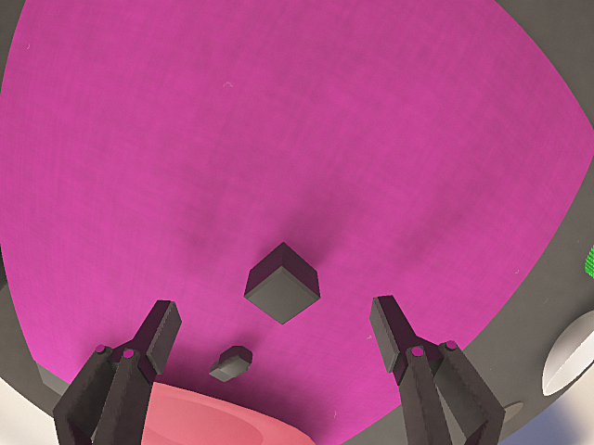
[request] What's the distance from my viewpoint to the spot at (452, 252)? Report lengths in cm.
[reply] 13.1 centimeters
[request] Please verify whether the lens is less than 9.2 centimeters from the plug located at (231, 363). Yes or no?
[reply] no
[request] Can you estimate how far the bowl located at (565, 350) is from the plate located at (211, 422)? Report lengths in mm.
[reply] 346 millimeters
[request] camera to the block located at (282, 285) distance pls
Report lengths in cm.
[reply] 10.9 centimeters
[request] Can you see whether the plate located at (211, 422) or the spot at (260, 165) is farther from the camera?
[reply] the plate located at (211, 422)
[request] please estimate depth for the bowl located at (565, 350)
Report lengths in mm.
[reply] 153 millimeters
